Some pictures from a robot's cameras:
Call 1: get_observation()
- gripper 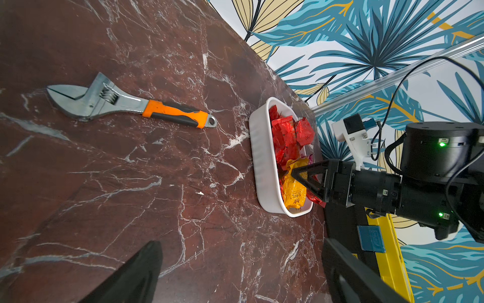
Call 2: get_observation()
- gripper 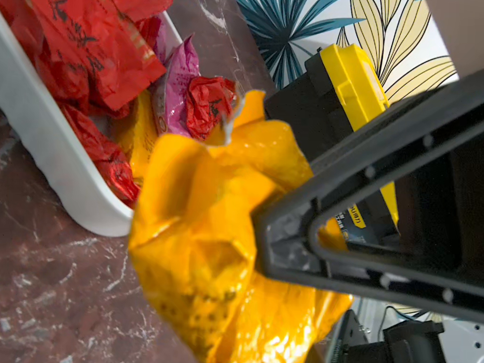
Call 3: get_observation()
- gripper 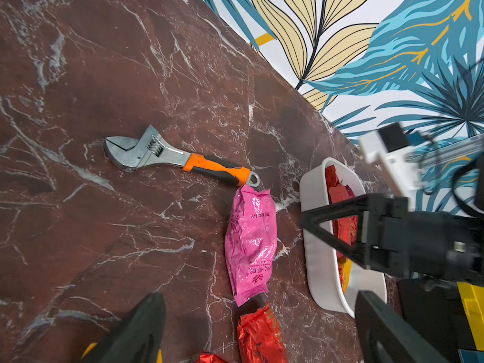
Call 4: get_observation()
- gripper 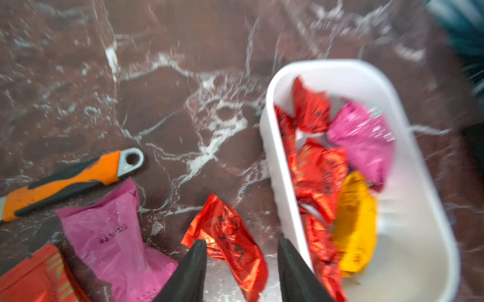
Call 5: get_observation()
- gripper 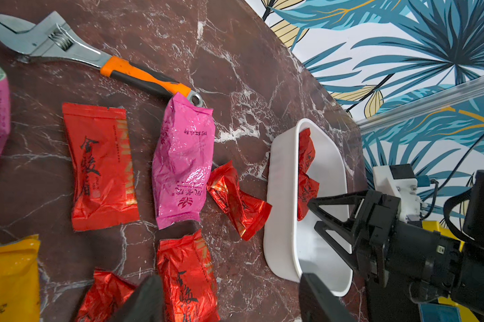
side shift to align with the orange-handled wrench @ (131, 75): 10.7 cm to the left
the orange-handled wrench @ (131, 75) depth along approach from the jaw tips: 19.4 cm
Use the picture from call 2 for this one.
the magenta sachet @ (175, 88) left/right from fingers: 7.4 cm to the left
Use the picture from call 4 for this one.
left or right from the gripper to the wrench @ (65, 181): left
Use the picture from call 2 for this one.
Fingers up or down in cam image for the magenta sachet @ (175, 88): up
